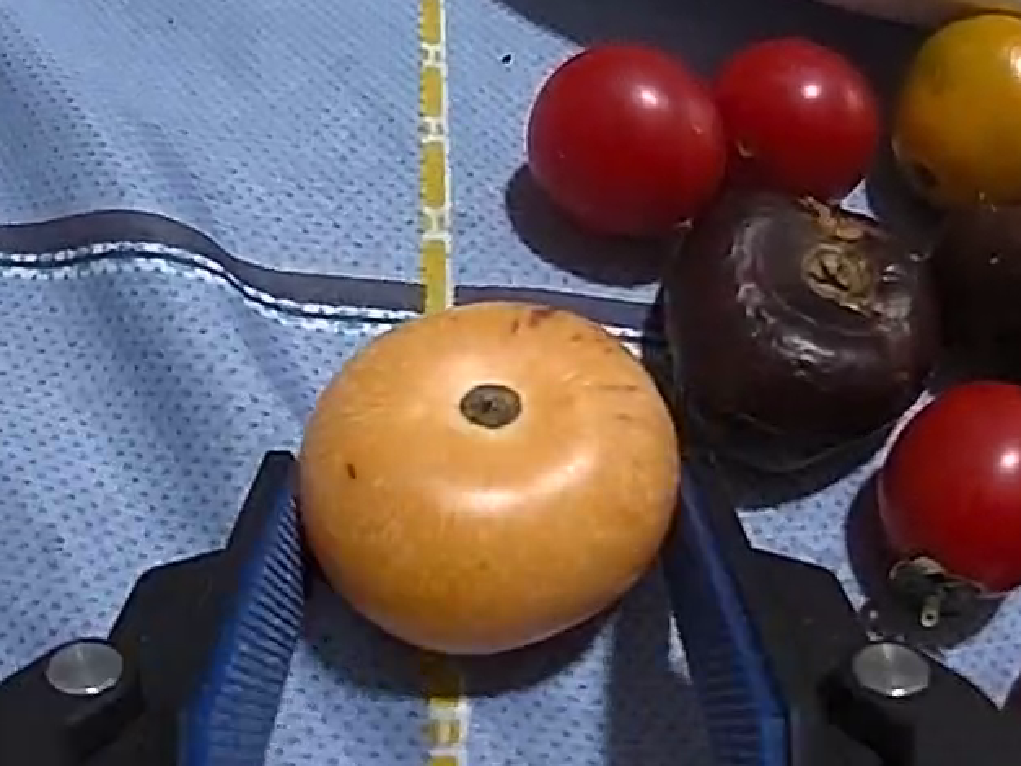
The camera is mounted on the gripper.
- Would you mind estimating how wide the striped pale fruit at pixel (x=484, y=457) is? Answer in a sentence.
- Measured across, the striped pale fruit at pixel (x=484, y=457) comes to 1.7 inches.
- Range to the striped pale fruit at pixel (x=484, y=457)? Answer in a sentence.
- From the viewpoint of this photo, the striped pale fruit at pixel (x=484, y=457) is 4.1 inches away.
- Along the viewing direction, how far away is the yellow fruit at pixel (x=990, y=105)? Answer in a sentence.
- Along the camera's viewing axis, the yellow fruit at pixel (x=990, y=105) is 6.1 inches out.
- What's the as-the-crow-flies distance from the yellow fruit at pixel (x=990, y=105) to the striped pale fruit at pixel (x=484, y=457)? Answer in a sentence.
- The yellow fruit at pixel (x=990, y=105) and the striped pale fruit at pixel (x=484, y=457) sit about 4.4 inches from each other.
